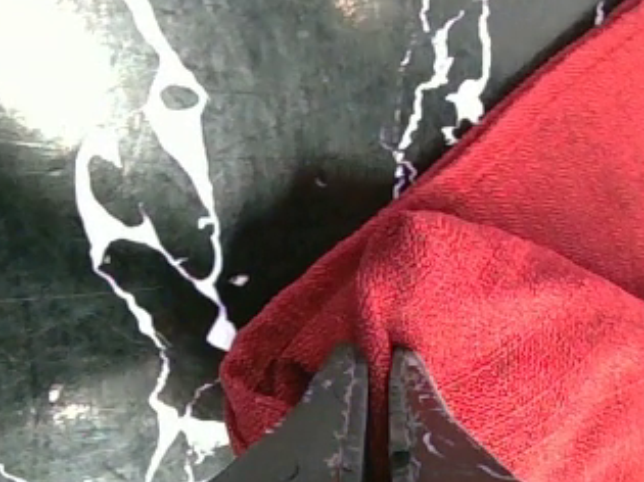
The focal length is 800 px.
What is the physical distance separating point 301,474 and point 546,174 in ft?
0.41

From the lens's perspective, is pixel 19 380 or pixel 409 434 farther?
pixel 19 380

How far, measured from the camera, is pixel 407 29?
16.2cm

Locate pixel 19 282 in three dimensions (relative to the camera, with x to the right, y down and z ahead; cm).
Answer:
(-5.0, 0.7, 13.8)

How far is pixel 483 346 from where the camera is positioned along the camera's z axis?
0.15m

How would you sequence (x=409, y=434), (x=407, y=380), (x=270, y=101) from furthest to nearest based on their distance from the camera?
(x=270, y=101), (x=407, y=380), (x=409, y=434)

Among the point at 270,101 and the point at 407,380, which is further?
the point at 270,101

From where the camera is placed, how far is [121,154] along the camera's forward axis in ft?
0.46

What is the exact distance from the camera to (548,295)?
161mm

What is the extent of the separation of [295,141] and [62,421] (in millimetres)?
67

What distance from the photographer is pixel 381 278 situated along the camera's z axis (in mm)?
138

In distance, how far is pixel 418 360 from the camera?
133mm

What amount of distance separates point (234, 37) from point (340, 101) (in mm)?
25

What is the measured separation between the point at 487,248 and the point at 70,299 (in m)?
0.08

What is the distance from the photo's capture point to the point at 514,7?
6.87 inches

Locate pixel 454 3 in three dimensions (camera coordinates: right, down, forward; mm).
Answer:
(28, -50, 166)

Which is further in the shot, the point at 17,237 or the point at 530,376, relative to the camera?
the point at 530,376

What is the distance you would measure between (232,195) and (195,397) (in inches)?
1.64

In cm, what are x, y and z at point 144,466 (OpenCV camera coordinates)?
(-3.5, 4.5, 16.0)

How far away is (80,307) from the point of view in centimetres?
14.4

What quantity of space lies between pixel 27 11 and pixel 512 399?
0.11 metres

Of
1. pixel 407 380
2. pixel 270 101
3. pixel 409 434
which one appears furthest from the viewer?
pixel 270 101

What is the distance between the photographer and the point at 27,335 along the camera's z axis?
14.1 cm
